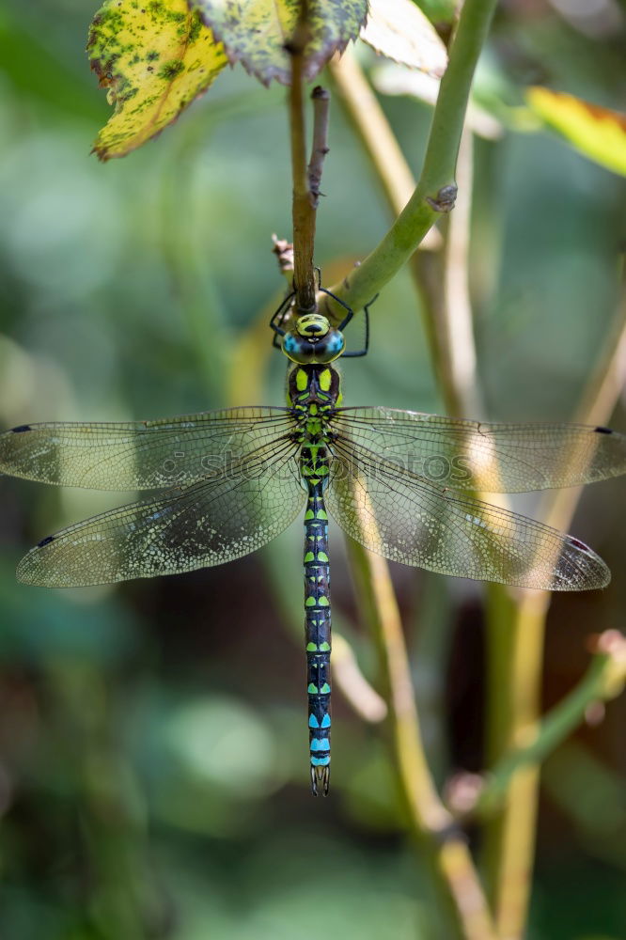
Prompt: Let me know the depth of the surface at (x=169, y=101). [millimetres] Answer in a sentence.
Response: The surface at (x=169, y=101) sits about 228 millimetres away.

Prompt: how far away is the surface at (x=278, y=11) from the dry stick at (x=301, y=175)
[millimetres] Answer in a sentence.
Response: The distance is about 24 millimetres.

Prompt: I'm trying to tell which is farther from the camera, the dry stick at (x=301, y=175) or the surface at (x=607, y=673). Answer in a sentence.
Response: The more distant is the surface at (x=607, y=673).

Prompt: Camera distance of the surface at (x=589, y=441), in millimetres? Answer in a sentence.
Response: It's roughly 302 millimetres from the lens.

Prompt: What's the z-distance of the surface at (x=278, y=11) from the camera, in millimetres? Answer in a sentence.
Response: That's 204 millimetres.

